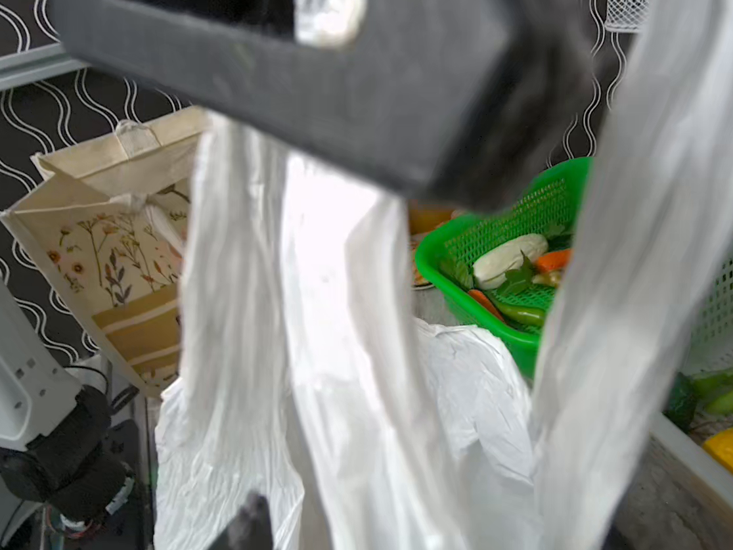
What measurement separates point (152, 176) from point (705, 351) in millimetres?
662

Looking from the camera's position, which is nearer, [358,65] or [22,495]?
[358,65]

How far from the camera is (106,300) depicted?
49.5 cm

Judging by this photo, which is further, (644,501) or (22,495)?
(22,495)

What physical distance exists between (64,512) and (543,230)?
0.675 m

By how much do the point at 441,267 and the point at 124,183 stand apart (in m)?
0.402

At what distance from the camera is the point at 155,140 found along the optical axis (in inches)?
22.29

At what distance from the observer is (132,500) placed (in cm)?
50.4

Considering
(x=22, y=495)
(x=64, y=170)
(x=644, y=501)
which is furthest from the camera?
(x=64, y=170)

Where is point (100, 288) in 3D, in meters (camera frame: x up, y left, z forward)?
(-0.012, 0.267, 0.486)

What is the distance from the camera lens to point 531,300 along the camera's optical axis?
574 millimetres

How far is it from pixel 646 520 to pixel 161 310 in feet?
1.705

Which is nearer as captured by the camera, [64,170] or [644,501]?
[644,501]

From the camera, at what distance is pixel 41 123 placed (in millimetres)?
612

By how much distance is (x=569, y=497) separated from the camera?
0.076 meters

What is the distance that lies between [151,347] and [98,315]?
2.60 inches

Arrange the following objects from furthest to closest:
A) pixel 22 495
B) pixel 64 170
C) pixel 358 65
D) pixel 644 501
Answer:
1. pixel 64 170
2. pixel 22 495
3. pixel 644 501
4. pixel 358 65

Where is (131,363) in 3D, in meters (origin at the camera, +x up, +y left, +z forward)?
(-0.095, 0.265, 0.542)

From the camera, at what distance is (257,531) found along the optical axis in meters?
0.088

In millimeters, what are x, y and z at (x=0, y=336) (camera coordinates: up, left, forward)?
(-43, 272, 367)

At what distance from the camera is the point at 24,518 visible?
53.4 cm

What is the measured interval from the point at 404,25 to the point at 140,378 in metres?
0.596

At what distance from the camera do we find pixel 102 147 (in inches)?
21.33
